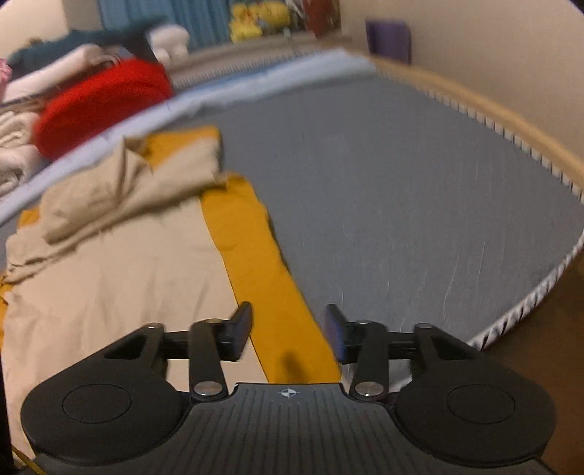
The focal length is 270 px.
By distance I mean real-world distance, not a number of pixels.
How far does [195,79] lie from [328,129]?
3.563 feet

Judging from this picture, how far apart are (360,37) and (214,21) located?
1103mm

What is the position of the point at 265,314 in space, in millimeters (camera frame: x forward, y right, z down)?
(235, -22, 61)

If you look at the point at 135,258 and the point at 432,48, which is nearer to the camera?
the point at 135,258

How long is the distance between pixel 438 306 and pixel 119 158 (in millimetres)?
540

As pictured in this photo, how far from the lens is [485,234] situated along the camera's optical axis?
0.902ft

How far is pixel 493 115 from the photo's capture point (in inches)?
19.58

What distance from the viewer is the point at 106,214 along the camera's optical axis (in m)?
0.362

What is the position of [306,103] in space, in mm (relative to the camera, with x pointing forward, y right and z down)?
(653, 41, -369)

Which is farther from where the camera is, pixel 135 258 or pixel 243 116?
pixel 243 116

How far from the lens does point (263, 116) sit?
2.041ft

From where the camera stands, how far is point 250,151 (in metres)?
0.480

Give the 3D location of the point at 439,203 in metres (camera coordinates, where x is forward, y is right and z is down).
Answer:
(0.322, 0.196, -0.054)

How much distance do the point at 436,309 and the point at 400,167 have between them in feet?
0.808

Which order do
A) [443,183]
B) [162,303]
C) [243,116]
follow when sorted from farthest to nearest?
[243,116] → [443,183] → [162,303]

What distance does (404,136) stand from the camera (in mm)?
468

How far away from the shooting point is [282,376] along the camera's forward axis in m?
0.194

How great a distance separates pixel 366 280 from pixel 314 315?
0.206 ft

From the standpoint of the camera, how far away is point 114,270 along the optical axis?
0.937 feet

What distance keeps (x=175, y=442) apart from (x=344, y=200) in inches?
13.09

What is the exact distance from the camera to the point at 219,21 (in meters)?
1.447

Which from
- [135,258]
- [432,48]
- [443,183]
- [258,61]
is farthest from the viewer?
[258,61]

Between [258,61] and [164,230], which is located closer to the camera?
[164,230]
